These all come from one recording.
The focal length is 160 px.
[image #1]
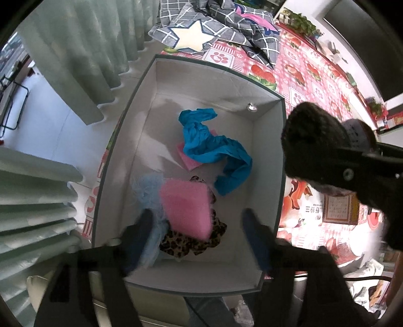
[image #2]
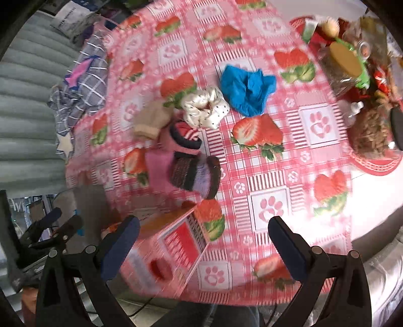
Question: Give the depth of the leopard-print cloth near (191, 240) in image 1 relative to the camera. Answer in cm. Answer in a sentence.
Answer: The distance from the camera to the leopard-print cloth near (191, 240) in image 1 comes out to 19.4cm.

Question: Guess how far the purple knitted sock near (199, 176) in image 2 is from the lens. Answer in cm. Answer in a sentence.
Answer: Looking through the camera, the purple knitted sock near (199, 176) in image 2 is about 22.2cm away.

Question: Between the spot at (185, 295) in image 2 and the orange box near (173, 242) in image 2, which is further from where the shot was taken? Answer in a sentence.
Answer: For the orange box near (173, 242) in image 2 versus the spot at (185, 295) in image 2, the deeper object is the spot at (185, 295) in image 2.

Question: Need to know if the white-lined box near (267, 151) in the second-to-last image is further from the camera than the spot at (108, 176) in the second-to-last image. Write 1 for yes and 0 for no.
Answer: 1

